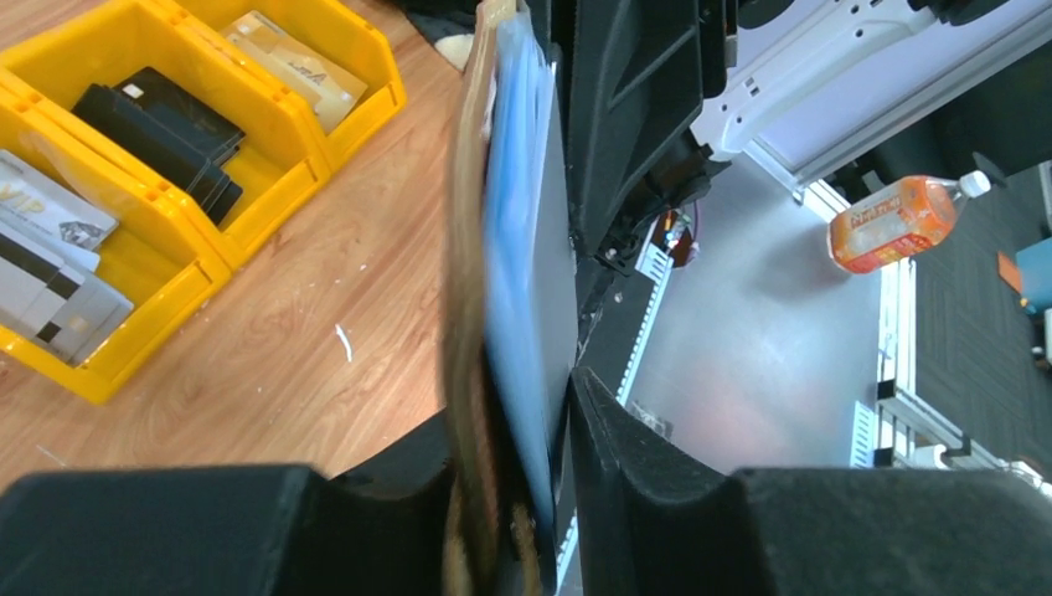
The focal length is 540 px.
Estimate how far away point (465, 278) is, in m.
0.075
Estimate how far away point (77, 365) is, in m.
0.349
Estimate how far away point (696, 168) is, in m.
0.534
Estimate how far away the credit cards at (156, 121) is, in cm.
42.7
